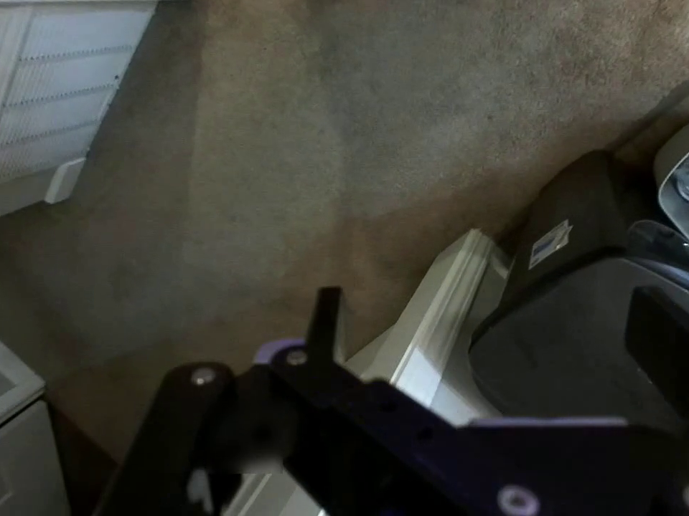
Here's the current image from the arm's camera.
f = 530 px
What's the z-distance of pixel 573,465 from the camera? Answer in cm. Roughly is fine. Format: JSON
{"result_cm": 8}

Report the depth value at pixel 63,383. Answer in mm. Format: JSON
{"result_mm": 2323}

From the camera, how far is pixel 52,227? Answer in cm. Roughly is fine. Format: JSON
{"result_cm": 194}

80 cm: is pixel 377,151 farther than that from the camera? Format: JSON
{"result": true}

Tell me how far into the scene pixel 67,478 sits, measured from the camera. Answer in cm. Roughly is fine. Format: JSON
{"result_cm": 269}

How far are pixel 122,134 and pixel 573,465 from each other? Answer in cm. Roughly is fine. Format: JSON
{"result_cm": 174}

